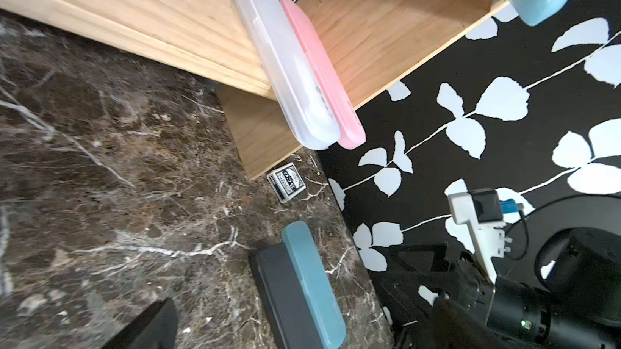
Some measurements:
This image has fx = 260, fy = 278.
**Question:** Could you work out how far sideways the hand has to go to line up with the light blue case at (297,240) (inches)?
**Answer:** 0.8 inches to the left.

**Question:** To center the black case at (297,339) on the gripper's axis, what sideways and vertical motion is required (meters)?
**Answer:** 0.015 meters to the left and 0.289 meters down.

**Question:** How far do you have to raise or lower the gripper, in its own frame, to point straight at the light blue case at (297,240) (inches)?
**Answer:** 9.9 inches down.

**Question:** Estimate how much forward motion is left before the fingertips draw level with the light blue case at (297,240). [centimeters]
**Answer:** ~31.9 centimeters.

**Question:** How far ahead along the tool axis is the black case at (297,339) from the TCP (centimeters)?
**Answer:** ~16.4 centimeters.

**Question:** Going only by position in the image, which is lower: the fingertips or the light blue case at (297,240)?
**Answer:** The fingertips.

